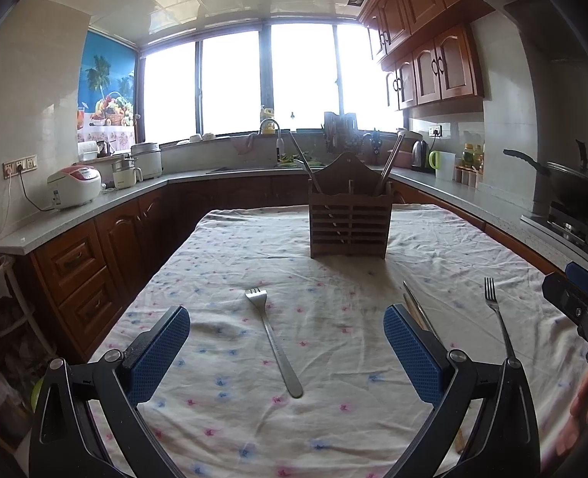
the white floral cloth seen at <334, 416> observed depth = 0.153 m.
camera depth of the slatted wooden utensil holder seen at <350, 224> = 0.401 m.
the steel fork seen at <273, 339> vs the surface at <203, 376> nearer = The surface at <203, 376>.
